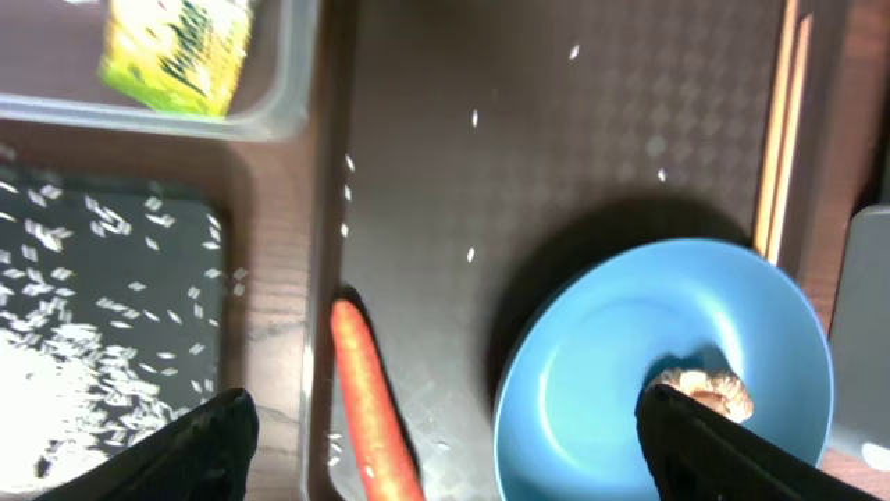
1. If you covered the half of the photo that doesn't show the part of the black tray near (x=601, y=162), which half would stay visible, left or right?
right
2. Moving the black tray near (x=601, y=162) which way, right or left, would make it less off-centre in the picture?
left
